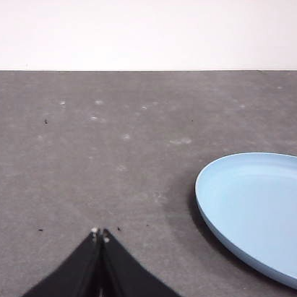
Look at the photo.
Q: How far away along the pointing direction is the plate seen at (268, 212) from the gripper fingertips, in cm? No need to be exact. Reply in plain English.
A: 19 centimetres more.
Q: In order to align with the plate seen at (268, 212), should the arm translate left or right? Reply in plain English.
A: That's right.
